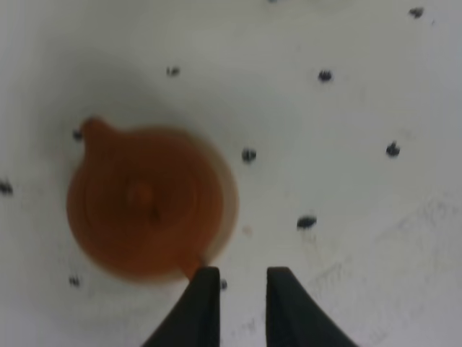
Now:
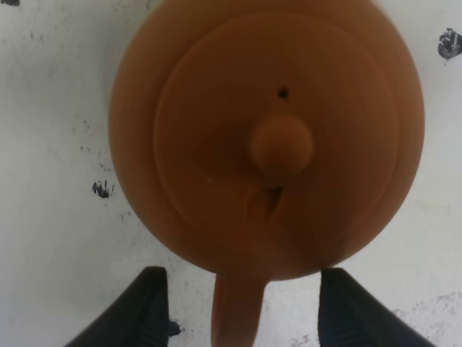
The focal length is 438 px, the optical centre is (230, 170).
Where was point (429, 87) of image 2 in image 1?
[243, 194]
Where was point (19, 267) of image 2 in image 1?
out of view
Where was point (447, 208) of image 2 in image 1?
[276, 256]
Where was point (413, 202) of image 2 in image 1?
[257, 258]
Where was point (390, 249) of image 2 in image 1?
[253, 289]
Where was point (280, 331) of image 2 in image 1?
out of view
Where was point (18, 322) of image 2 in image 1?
out of view
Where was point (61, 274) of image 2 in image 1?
out of view
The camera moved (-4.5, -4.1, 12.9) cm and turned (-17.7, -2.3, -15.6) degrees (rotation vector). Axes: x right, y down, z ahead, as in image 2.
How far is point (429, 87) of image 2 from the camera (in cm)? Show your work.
Match in image 1: (243, 194)
Lens distortion: small
With the camera's turn undone = (243, 194) rotated by (17.7, 2.3, 15.6) degrees = (273, 63)
Parallax in x = 273 - 429 = -156 px
Pixels from centre = 273 - 230 = 43 px
Depth = (focal length × move right - pixels from centre × move ahead) / parallax = (438 × (-4.5) - 43 × 12.9) / (-156) = (-1971 - 554.7) / (-156) = -2525.7 / (-156) = 16.2 cm
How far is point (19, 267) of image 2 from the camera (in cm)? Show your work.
Match in image 1: out of view, so can't triangulate
Estimated depth ≈ 17.3 cm
